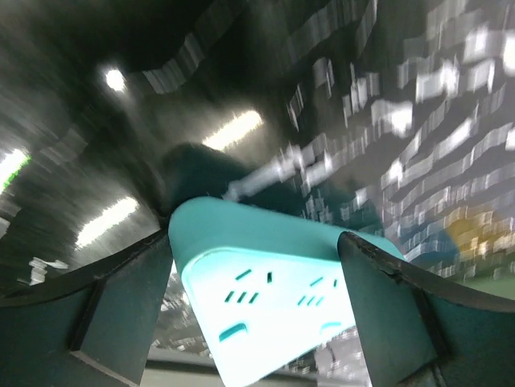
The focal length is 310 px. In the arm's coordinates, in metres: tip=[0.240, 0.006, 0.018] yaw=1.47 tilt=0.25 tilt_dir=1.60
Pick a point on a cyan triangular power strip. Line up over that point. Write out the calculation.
Cyan triangular power strip: at (260, 270)
Going straight down, the gripper lands at: (254, 237)
Offset right in the image ~ -0.003 m
Offset up in the image ~ 0.006 m, ignoring height (the point only appears below the landing spot because of the viewpoint)
Image right, in the arm's axes = (cos(yaw), sin(yaw)) = (cos(1.47), sin(1.47)) = (0.101, 0.995)
Image up, in the arm's axes = (-sin(yaw), cos(yaw)) = (-0.995, 0.101)
Move = offset right * image right + offset up * image up = -0.003 * (0.101, 0.995) + 0.006 * (-0.995, 0.101) = (-0.006, -0.002) m
Goal = tip + move = (0.240, 0.006) + (-0.006, -0.002) = (0.234, 0.004) m
Distance to move = sqrt((-0.006)**2 + (-0.002)**2) = 0.006 m
Lined up already (within 0.02 m)? 0.006 < 0.02, so yes
